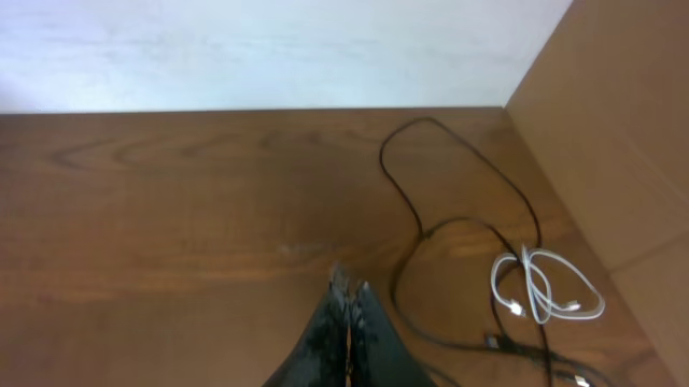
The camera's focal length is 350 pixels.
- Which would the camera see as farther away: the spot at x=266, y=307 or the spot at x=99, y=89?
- The farther one is the spot at x=99, y=89.
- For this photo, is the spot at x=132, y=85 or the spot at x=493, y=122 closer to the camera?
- I'd say the spot at x=132, y=85.
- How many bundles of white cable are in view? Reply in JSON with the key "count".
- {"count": 1}
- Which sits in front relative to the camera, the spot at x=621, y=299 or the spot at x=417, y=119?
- The spot at x=621, y=299, I think.
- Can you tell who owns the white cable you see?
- No, I can't tell who owns it from the photo.
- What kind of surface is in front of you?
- It's a brown surface that looks like wood grain.
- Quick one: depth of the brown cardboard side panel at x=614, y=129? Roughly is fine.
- It's roughly 56 centimetres from the lens.
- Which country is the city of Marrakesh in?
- Morocco
